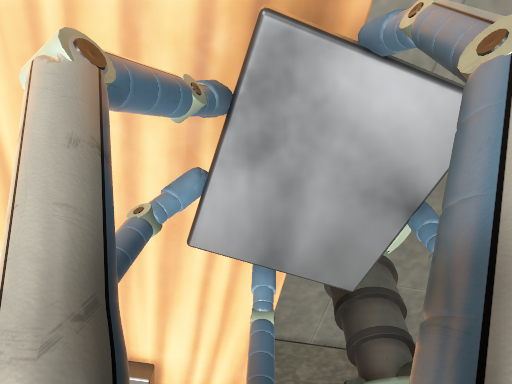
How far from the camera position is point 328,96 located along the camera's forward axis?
5.53 inches

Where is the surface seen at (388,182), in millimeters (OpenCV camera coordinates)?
(65, -5, 162)

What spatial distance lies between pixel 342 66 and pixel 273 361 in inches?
5.51

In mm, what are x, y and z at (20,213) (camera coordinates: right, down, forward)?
(-33, 3, 47)

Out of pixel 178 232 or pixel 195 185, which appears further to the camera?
pixel 178 232

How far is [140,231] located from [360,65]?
0.117 m

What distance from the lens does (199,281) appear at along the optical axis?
32.5cm

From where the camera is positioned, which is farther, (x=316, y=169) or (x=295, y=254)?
(x=295, y=254)

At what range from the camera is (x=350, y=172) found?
0.525 ft

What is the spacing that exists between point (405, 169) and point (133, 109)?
0.126m

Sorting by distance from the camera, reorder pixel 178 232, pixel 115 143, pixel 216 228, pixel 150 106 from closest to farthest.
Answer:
pixel 150 106
pixel 216 228
pixel 115 143
pixel 178 232

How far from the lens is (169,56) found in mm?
211

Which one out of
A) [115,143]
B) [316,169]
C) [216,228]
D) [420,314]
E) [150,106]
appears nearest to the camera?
[150,106]

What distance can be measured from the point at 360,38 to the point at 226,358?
0.380 meters

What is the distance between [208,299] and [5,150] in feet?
0.721

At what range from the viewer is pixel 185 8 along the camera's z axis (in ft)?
0.641

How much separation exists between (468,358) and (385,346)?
61.4 centimetres

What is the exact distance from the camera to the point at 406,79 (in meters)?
0.136

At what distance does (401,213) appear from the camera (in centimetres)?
17.2

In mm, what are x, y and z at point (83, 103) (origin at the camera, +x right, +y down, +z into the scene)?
(-32, -16, 61)

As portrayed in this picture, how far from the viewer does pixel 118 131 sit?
0.789 ft

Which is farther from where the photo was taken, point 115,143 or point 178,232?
point 178,232

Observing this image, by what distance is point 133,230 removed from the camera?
0.144 m
